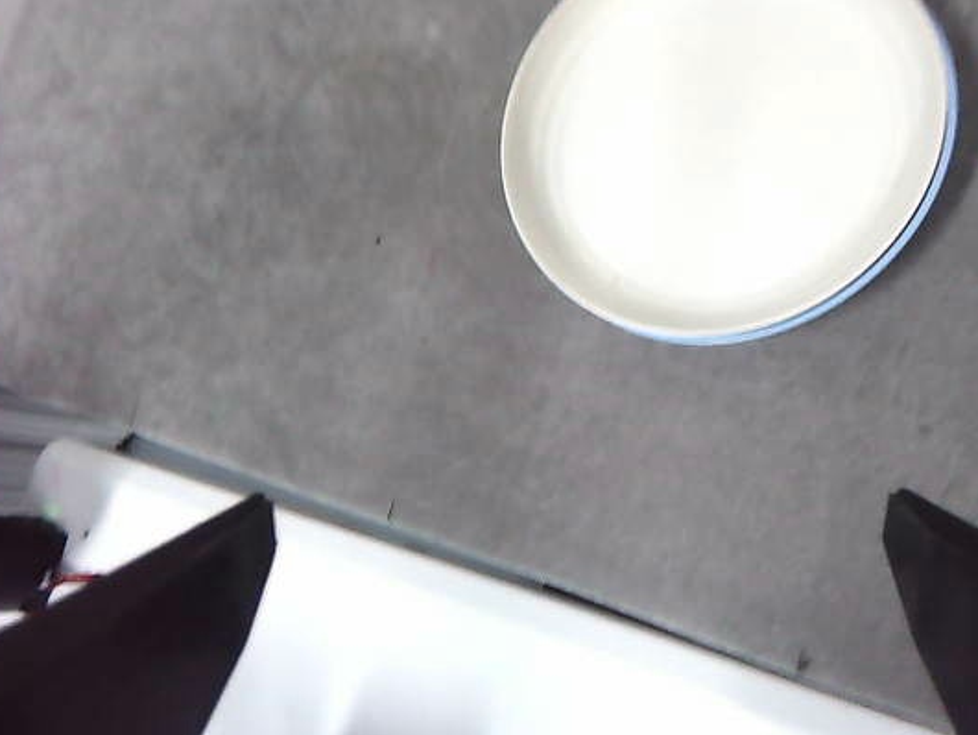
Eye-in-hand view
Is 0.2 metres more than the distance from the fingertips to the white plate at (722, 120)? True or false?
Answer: false
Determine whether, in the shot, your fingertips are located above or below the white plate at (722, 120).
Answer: below
